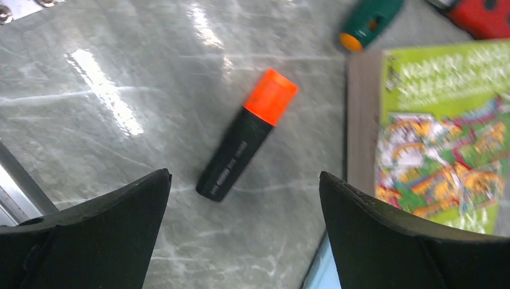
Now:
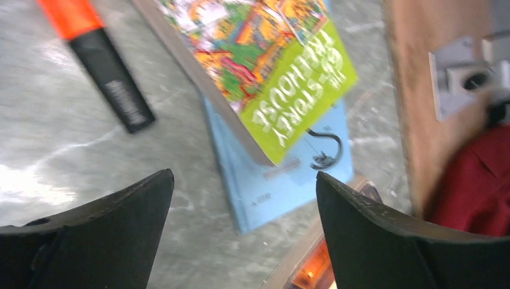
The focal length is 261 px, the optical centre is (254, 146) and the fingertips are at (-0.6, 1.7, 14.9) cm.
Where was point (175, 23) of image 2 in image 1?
[379, 156]
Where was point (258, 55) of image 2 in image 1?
[419, 206]
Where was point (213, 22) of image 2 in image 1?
[405, 165]
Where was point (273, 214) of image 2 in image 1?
out of view
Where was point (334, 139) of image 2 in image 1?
out of view
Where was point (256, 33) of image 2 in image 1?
[431, 188]
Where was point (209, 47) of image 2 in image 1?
[389, 184]
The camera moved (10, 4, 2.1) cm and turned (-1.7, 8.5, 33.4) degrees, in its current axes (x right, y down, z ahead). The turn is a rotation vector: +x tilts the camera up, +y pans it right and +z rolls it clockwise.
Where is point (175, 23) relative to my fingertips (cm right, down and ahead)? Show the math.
Same point in image 1: (379, 156)
Lens distortion: small
With the camera's turn undone = (379, 156) rotated by (1.7, -8.5, -33.4) degrees = (320, 92)
Disparity in x = 320 - 175 = 145 px
Pixels from centre = 320 - 254 = 66 px
Depth = (focal length × move right - pixels from centre × move ahead) / disparity = (261 × 10 - 66 × 2.1) / 145 = (2610 - 138.6) / 145 = 2471.4 / 145 = 17.0 cm
Right of the camera = (x - centre x) × depth / focal length = (175 - 254) × 17.0 / 261 = -5.1 cm
Down from the camera = (y - centre y) × depth / focal length = (23 - 146) × 17.0 / 261 = -8.0 cm
Offset = (right, down, depth) - fingertips = (-5.1, -8.0, 17.0) - (-0.6, 1.7, 14.9) = (-4.5, -9.7, 2.1) cm
Between the fingers? no
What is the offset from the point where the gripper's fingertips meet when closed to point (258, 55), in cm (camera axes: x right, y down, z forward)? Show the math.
Same point in image 1: (419, 206)
Lens distortion: small
With the camera's turn undone = (419, 206) rotated by (1.7, -8.5, -33.4) degrees = (374, 112)
Disparity in x = 374 - 258 = 116 px
Pixels from centre = 374 - 254 = 120 px
Depth = (focal length × move right - pixels from centre × move ahead) / disparity = (261 × 10 - 120 × 2.1) / 116 = (2610 - 252) / 116 = 2358 / 116 = 20.3 cm
Right of the camera = (x - centre x) × depth / focal length = (258 - 254) × 20.3 / 261 = 0.3 cm
Down from the camera = (y - centre y) × depth / focal length = (55 - 146) × 20.3 / 261 = -7.1 cm
Offset = (right, down, depth) - fingertips = (0.3, -7.1, 20.3) - (-0.6, 1.7, 14.9) = (0.9, -8.8, 5.4) cm
Between the fingers? no
